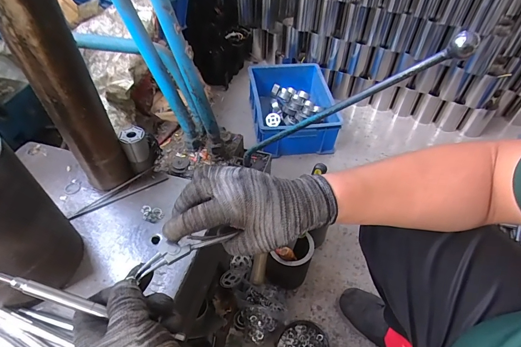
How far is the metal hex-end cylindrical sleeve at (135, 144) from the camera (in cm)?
50.1
